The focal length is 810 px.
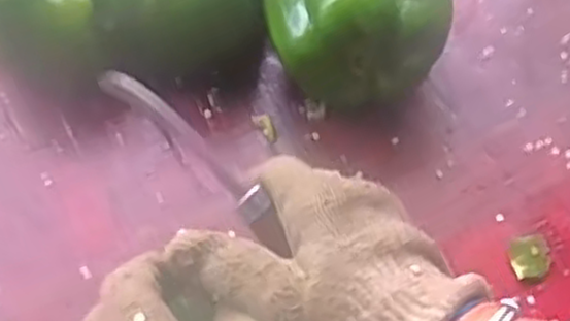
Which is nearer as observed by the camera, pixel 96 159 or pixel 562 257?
pixel 562 257

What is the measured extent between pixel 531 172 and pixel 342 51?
0.128 metres

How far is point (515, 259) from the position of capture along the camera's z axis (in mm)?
419

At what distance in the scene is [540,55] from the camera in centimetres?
49.4

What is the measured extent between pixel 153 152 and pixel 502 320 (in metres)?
0.244

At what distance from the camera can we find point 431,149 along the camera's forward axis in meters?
0.470

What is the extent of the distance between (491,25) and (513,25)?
0.014 metres

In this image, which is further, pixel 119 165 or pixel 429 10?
pixel 119 165

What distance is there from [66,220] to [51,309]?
5.1cm

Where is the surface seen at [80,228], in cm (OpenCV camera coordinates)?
(-11.2, 3.8, 45.5)

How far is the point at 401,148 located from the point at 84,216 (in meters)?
0.184

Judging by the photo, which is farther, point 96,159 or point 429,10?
point 96,159

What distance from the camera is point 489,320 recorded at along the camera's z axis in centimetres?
30.9

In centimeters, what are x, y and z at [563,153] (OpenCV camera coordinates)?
(16.0, -0.4, 45.4)

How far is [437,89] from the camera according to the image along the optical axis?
492 millimetres

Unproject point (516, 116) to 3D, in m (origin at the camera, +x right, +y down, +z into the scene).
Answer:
(0.138, -0.026, 0.473)

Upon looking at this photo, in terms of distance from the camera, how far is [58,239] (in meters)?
0.451

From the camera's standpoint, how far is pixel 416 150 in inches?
18.55

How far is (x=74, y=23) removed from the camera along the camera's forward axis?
46.7cm

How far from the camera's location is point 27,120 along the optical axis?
0.482 m
